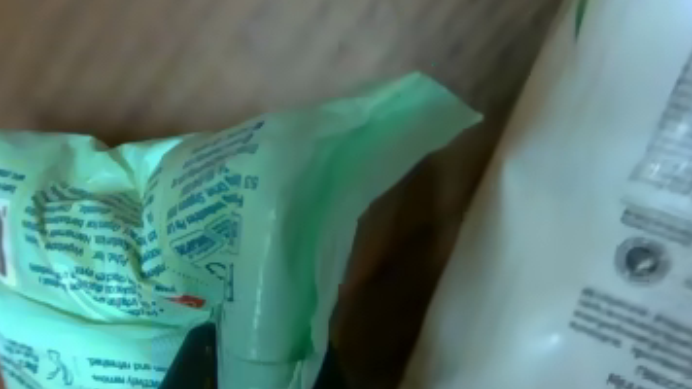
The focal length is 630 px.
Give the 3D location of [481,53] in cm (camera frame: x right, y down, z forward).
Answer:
(3.0, -3.2, 14.2)

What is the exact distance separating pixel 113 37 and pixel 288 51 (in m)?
0.046

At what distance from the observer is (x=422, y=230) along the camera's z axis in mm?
149

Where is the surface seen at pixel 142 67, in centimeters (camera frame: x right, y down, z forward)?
(-5.1, -3.2, 15.2)

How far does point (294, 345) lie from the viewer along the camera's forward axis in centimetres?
7.5

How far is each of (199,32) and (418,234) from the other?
7.1 centimetres

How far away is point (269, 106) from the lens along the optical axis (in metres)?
0.149

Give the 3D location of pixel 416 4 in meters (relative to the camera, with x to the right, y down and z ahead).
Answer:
(0.016, -0.043, 0.143)

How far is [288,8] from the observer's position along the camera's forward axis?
5.75 inches

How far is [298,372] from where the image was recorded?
0.075 metres

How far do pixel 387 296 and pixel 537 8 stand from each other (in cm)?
7.3

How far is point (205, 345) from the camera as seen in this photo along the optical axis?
0.282 feet

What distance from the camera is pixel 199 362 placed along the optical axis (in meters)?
0.080

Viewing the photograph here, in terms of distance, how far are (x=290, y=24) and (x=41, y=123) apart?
7.2 centimetres

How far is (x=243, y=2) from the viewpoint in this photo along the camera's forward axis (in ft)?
0.483

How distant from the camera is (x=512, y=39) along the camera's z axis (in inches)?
5.56
